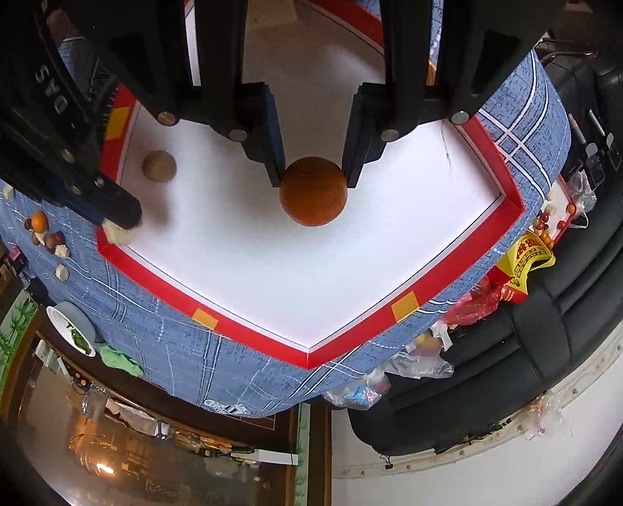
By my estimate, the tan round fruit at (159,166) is 0.126 meters from the camera.
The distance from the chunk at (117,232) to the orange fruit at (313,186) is 0.110 meters.
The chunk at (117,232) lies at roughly 0.100 meters from the camera.
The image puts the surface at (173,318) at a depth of 0.250 meters.
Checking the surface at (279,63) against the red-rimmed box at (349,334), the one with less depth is the surface at (279,63).
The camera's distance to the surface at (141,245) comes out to 0.184 meters.
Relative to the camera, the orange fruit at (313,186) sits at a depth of 0.101 meters.
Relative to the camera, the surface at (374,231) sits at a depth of 0.165 meters.
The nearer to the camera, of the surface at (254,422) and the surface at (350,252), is the surface at (350,252).
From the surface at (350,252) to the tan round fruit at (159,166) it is 0.147 meters.
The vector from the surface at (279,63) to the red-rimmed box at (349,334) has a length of 0.223 meters.
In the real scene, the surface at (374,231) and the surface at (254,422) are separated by 1.026 meters, point to point.
